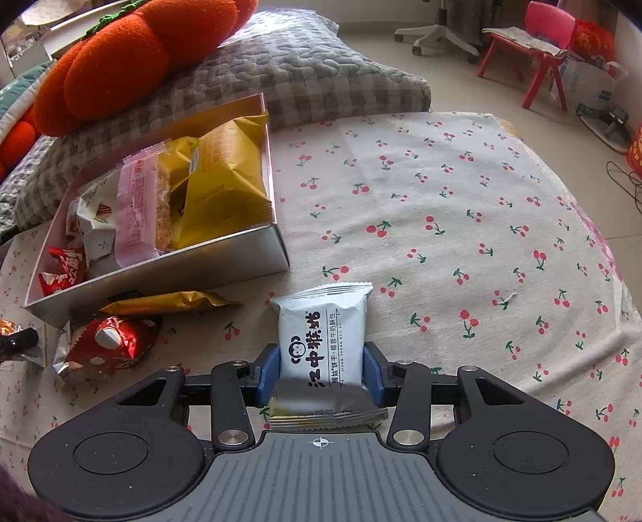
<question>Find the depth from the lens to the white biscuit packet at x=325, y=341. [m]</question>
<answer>Approximately 0.128 metres.</answer>
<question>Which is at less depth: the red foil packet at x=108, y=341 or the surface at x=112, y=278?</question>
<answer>The red foil packet at x=108, y=341.</answer>
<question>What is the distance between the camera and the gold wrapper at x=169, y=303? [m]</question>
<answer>Approximately 0.160 metres.</answer>
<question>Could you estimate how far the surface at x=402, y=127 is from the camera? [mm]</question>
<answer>Approximately 273 millimetres.</answer>
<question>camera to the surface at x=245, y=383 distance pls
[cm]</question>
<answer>Approximately 9.1 centimetres.</answer>
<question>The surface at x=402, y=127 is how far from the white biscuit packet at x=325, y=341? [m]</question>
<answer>Approximately 0.245 metres.</answer>
